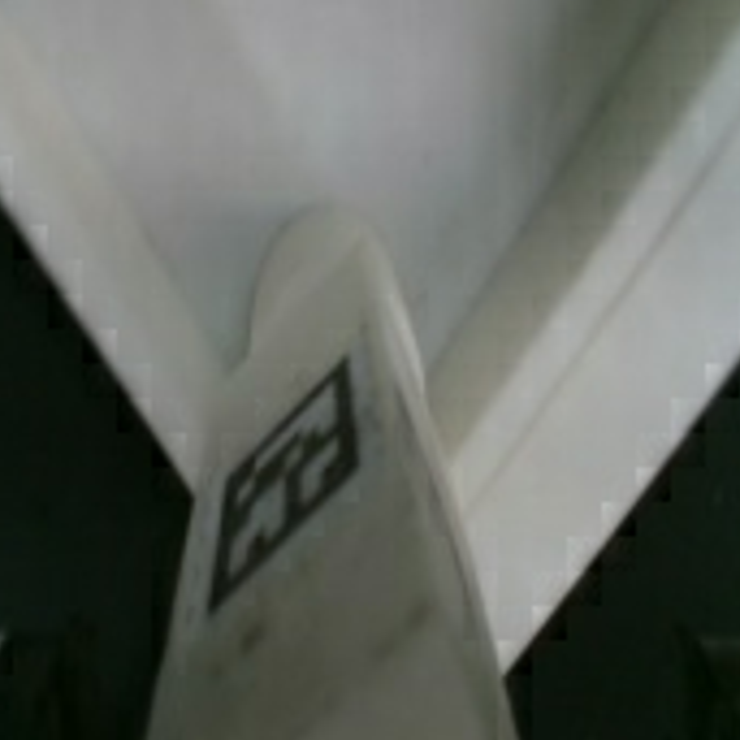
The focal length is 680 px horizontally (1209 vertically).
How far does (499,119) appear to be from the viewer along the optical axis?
145mm

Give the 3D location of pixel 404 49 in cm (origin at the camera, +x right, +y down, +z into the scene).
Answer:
(0.7, -3.7, 14.0)

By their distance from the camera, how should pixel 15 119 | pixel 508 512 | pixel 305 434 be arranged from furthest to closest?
pixel 508 512 > pixel 15 119 > pixel 305 434

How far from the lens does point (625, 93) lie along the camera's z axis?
0.466 ft

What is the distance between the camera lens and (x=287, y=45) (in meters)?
0.137

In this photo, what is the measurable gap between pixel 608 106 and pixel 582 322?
34 millimetres

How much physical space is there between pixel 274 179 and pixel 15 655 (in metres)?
0.080

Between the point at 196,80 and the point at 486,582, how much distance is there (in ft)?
0.266

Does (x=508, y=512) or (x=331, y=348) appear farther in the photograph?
(x=508, y=512)

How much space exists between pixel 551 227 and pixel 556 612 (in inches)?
2.29

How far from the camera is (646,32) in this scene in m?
0.144

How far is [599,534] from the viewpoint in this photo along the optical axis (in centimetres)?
13.6

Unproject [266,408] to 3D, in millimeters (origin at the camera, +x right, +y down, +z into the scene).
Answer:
(-16, 3, 102)

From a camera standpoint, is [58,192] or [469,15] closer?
[58,192]

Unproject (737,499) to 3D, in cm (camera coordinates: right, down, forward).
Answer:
(8.7, 1.7, 17.0)

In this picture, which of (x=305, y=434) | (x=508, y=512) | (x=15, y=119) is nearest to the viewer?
(x=305, y=434)

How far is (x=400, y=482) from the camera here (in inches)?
2.66

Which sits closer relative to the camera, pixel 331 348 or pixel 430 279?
pixel 331 348

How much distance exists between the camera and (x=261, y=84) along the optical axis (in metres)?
0.138

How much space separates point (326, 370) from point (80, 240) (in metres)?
0.050

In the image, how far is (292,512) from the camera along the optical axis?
7.8cm

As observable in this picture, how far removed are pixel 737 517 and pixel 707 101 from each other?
7.3cm

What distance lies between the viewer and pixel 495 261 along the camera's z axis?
151mm
